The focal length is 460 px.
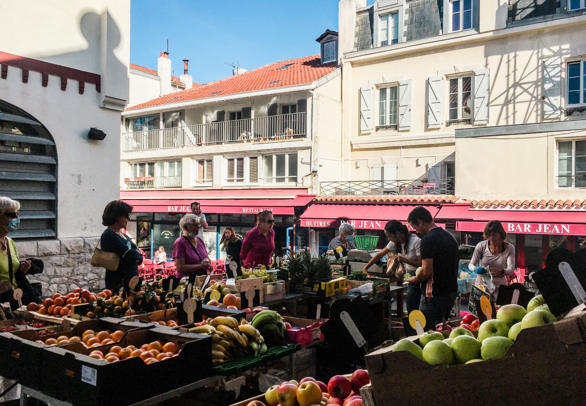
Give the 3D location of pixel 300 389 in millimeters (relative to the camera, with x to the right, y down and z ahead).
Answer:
(39, 935, 2283)

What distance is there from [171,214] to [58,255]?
15.7 meters

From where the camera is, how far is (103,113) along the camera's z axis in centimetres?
786

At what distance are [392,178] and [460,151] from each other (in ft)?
9.90

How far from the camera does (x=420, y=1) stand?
17188 mm

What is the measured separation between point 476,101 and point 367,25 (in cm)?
569

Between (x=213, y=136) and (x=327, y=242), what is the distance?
782 cm

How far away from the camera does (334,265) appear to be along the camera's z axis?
6.74 m

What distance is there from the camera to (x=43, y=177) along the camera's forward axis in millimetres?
7074

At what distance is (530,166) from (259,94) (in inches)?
429

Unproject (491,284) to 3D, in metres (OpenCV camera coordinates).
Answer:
(2.45, 1.00, 5.63)

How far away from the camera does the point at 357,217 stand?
1616 cm

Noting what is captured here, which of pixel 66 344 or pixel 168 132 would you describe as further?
pixel 168 132

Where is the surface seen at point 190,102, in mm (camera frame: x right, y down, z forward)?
(-4851, -4765, 21688)

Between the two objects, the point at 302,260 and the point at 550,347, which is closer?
the point at 550,347

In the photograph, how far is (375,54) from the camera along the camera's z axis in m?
18.2

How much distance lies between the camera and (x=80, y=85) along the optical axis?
7547mm

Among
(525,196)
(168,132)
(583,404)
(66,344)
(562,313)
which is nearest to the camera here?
(583,404)

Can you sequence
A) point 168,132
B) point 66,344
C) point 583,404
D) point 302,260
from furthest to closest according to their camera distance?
1. point 168,132
2. point 302,260
3. point 66,344
4. point 583,404

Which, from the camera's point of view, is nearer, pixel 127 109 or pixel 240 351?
pixel 240 351

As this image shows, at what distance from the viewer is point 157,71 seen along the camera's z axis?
29.4 metres

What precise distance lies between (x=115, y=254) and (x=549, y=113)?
14.9 metres

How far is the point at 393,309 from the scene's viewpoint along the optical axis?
7.27 m
